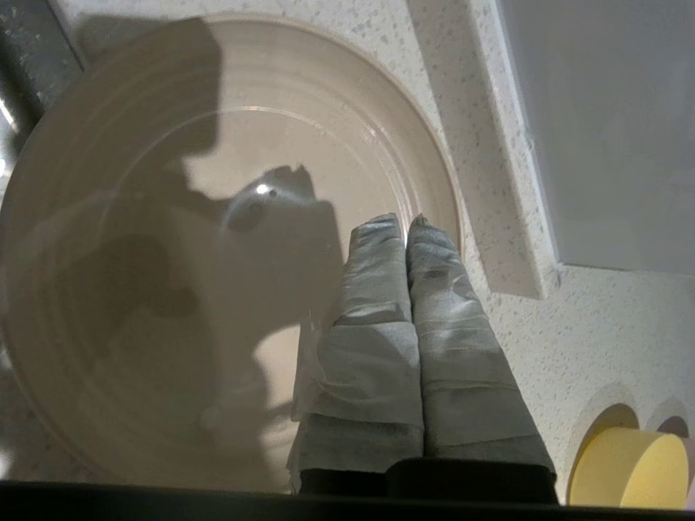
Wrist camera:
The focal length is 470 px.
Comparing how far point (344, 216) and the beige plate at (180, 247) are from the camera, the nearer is the beige plate at (180, 247).
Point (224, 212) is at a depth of 8 inches.
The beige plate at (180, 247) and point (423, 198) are 5 inches apart.
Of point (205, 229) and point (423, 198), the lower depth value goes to point (205, 229).
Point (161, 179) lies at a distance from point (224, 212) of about 1 inch.
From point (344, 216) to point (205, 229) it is 3 inches.
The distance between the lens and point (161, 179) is 8 inches.
